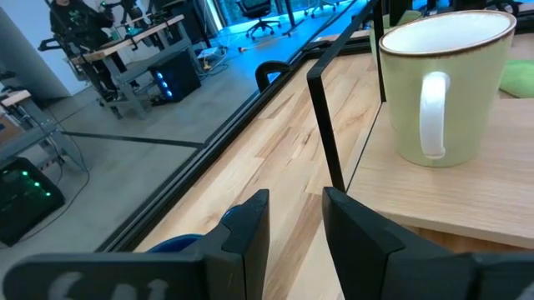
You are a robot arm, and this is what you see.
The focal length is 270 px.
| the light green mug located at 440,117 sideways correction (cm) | 10.9 to the right |
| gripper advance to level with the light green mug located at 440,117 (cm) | 8.9 |
